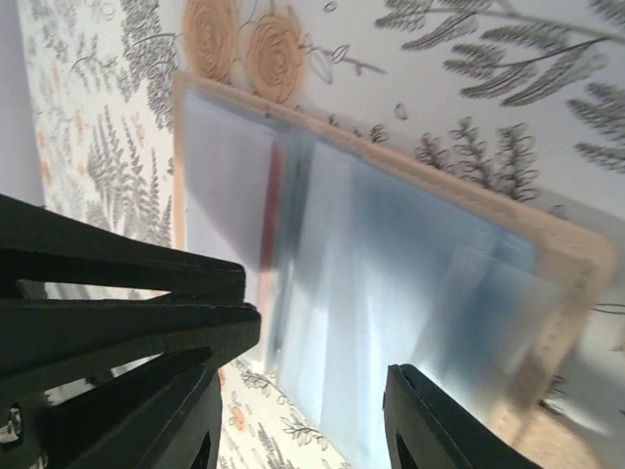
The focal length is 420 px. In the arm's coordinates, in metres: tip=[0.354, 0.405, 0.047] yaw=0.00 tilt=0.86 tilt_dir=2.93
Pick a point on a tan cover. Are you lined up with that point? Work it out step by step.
Tan cover: at (578, 258)
Spot straight below the gripper: (392, 342)
Gap right in the image ≈ 0.039 m
Gap up in the image ≈ 0.032 m
Image right, in the arm's axes = (cos(yaw), sin(yaw)) = (cos(0.00), sin(0.00)) = (1.000, 0.000)
Image up, in the arm's axes = (-sin(yaw), cos(yaw)) = (0.000, 1.000)
Move = gap right · image right + gap up · image up = 0.039 · (1.000, 0.000) + 0.032 · (0.000, 1.000) = (0.039, 0.032) m
New position = tip + move = (0.354, 0.405) + (0.039, 0.032) = (0.393, 0.437) m
Distance to move = √(0.039² + 0.032²) = 0.050 m
Lined up (within 0.02 m)? 0.050 ≥ 0.02, so no
